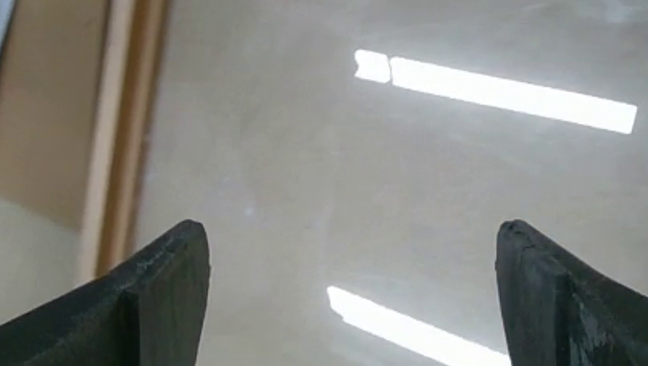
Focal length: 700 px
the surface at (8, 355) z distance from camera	80 mm.
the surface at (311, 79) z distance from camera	306 mm.
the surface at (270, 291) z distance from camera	327 mm.
